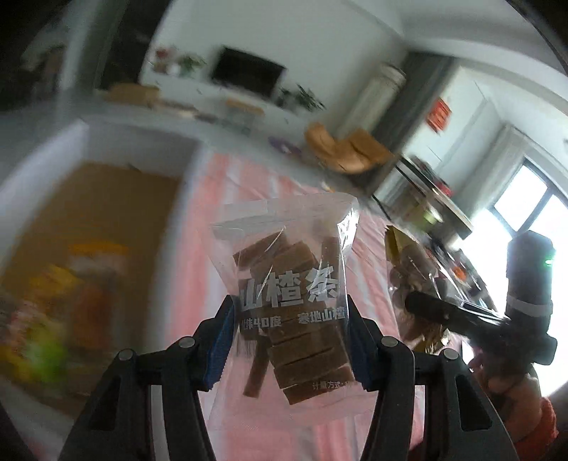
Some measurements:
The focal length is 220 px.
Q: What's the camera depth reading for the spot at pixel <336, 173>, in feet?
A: 8.9 feet.
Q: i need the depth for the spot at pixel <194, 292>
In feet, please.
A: 0.9 feet.
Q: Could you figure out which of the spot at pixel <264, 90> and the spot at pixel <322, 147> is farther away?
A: The spot at pixel <264, 90>.
